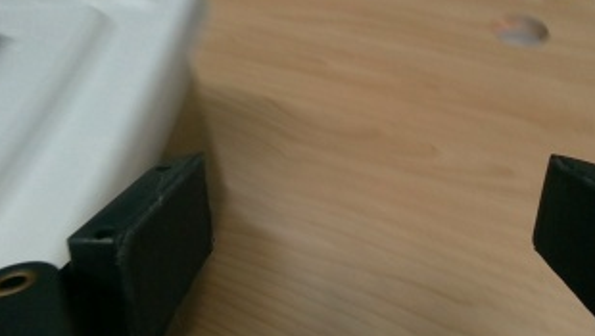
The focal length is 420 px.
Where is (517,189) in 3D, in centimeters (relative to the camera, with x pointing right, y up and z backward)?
(13.8, -1.3, -25.2)

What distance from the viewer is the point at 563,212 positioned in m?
0.085

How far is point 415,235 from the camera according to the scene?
242 millimetres

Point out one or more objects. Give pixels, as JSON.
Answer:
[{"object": "box wall", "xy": [41, 73]}]

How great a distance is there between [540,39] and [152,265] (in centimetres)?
37.7

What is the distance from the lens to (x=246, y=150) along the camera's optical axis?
302 millimetres

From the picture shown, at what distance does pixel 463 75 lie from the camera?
1.058 feet

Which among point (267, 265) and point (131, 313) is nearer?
point (131, 313)

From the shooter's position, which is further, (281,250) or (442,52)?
(442,52)

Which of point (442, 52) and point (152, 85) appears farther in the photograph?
point (442, 52)

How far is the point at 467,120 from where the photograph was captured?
0.961 feet

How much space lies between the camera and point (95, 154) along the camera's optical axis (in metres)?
0.136

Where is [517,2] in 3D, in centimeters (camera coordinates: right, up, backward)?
(21.0, 15.8, -37.8)

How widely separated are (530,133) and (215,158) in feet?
0.728

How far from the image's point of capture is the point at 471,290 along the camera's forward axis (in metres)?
0.217

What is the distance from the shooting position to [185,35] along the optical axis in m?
0.179

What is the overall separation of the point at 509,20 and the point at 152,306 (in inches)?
15.57

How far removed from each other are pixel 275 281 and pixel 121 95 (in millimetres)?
133
